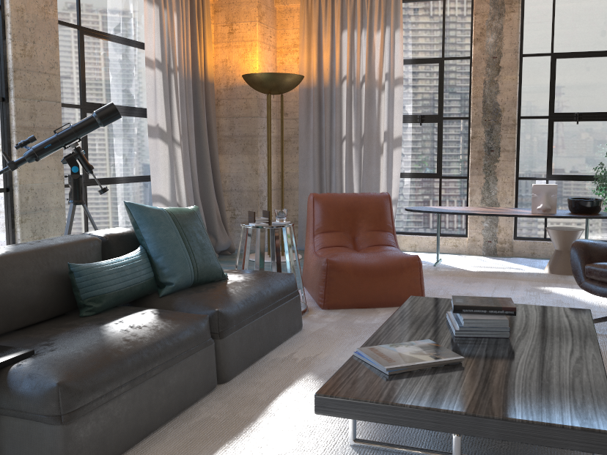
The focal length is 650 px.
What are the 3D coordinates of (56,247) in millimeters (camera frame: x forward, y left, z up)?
(2875, 1074, -85)

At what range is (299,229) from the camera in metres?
7.22

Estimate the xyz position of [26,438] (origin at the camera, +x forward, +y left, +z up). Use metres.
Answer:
(2.14, 0.89, -0.68)

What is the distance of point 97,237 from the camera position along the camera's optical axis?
3216 mm

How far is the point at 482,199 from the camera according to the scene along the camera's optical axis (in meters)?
6.72

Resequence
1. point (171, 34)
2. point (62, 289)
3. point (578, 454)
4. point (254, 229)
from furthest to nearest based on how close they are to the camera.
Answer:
point (254, 229) → point (171, 34) → point (62, 289) → point (578, 454)

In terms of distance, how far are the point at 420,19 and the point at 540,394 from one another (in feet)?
18.2

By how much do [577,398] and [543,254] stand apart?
15.9 ft

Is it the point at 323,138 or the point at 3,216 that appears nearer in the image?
the point at 3,216

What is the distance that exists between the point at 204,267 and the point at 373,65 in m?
4.11

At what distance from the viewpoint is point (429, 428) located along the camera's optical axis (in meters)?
1.96

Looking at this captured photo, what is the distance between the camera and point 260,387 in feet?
9.79

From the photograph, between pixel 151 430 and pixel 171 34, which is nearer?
pixel 151 430

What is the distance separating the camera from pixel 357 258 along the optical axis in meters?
4.53

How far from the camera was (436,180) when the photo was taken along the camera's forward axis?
696cm

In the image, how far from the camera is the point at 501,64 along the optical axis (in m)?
6.50

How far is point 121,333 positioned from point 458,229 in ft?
16.4

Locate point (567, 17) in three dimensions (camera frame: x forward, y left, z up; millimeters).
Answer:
(6317, -2612, 2079)

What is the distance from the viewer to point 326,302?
14.6 feet

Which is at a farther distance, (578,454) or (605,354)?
(605,354)

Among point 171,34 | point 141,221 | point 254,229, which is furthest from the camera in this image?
point 254,229

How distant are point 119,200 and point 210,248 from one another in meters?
2.58

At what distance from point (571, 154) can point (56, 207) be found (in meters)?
4.83
